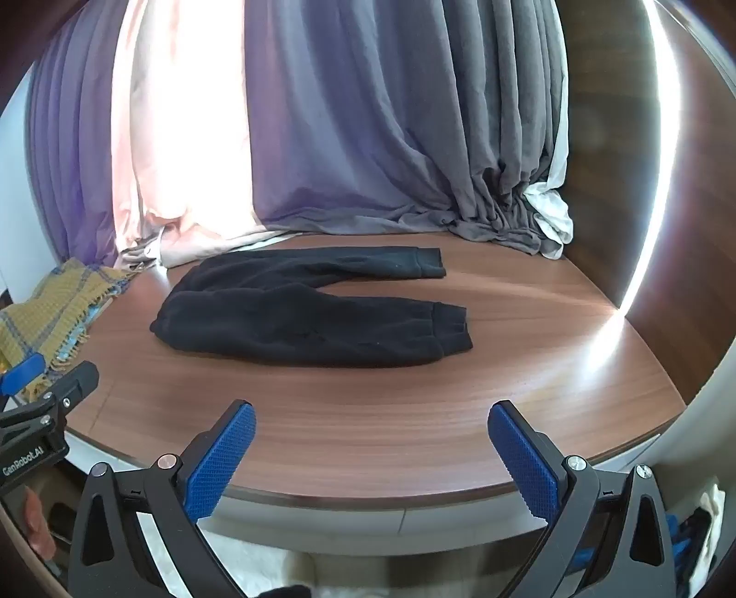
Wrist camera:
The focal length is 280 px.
What distance separates the surface at (564, 186) from the camera, in cm? Reply in plain English.
53.4 cm, roughly.
What distance separates the surface at (140, 363) from the camera, in cm? Reply in plain English.
35.8 cm, roughly.
What distance separates the surface at (432, 400) from the camera, in cm? Reply in plain English.
30.8 cm, roughly.
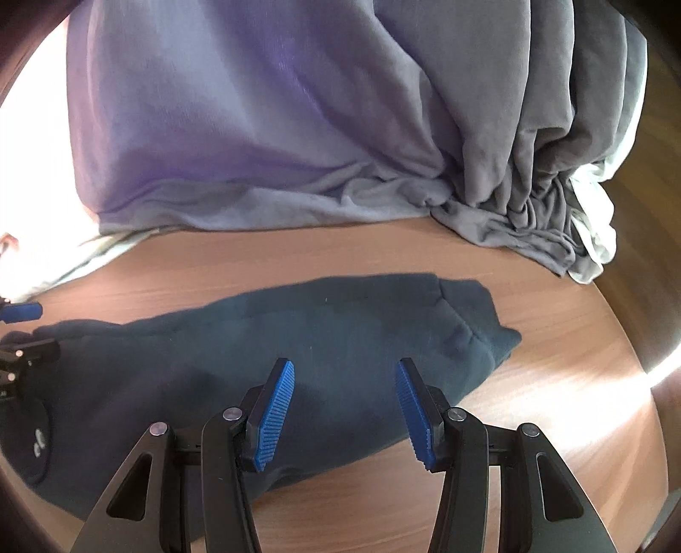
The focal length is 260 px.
What distance separates the surface at (446, 81) from the camera, in cm? Reply in plain English.
18.1 cm, roughly.
What distance separates the surface at (430, 400) from the camera, in cm? Reply in plain English.
8.4 cm, roughly.
What distance separates the surface at (331, 163) from the camera, in cm? Reply in plain English.
32.2 cm, roughly.
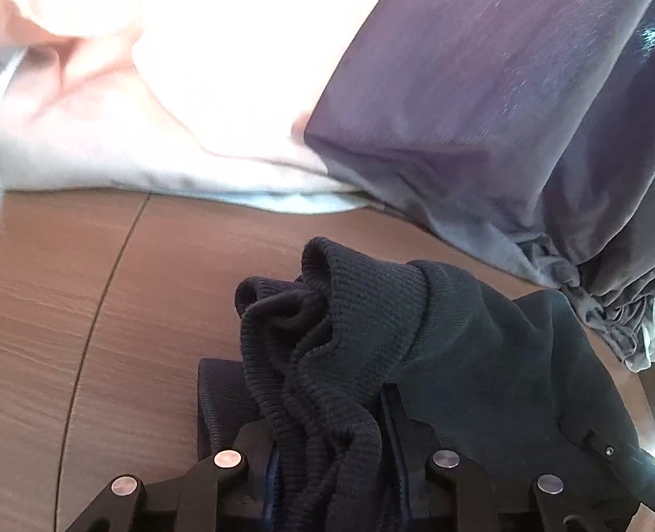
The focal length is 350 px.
What distance separates the surface at (81, 474) from the camera, in cm? Reply in plain English.
12.6 cm, roughly.
What distance separates the surface at (506, 178) from the camera, in cm? Reply in plain English.
35.5 cm, roughly.
What distance separates the surface at (594, 345) from the camera, in cm? Reply in plain English.
48.7 cm, roughly.
